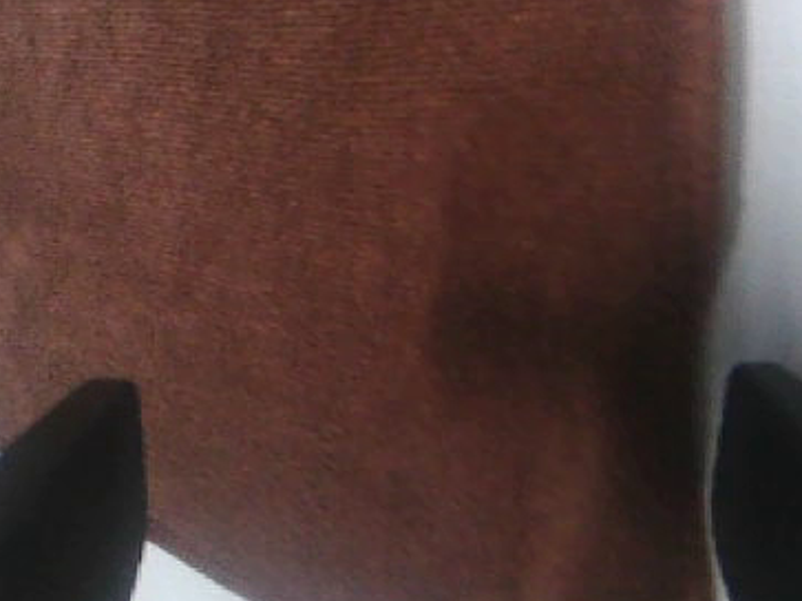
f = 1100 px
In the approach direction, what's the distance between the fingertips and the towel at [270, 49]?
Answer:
6.2 centimeters
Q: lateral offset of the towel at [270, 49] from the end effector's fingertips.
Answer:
left 2.2 centimeters
